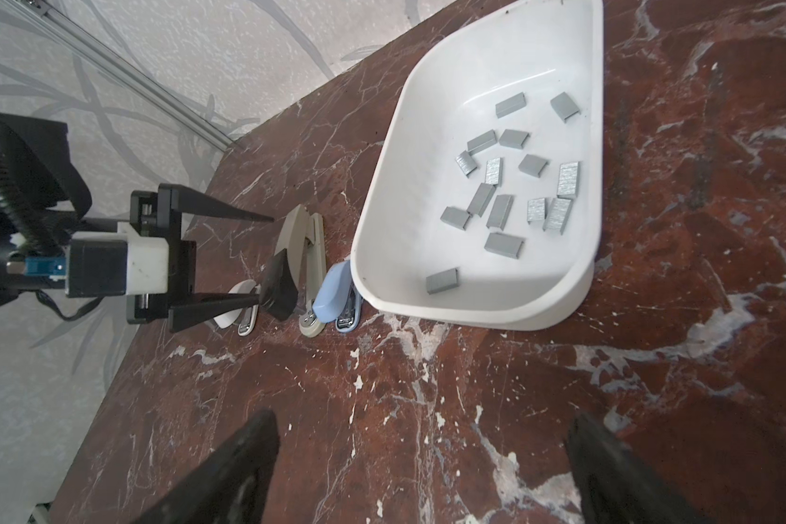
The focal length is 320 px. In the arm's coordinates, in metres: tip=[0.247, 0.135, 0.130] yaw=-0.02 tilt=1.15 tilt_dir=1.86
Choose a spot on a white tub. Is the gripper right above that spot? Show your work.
White tub: pixel (531, 50)
Spot straight below the gripper: (536, 444)
Offset right in the picture ≈ 0.064 m
Offset up in the picture ≈ 0.273 m
Picture right, in the arm's axes = (cos(yaw), sin(yaw)) = (cos(-0.02), sin(-0.02)) = (1.000, -0.020)
Picture up, in the arm's axes = (-sin(yaw), cos(yaw)) = (0.020, 1.000)
Move = offset right · picture right + offset up · picture up = 0.064 · (1.000, -0.020) + 0.273 · (0.020, 1.000) = (0.069, 0.272) m
Target = tip + move = (0.247, 0.135) + (0.069, 0.272) = (0.316, 0.407) m
Distance to move = √(0.069² + 0.272²) = 0.281 m
Lined up (within 0.02 m)? 0.281 ≥ 0.02, so no
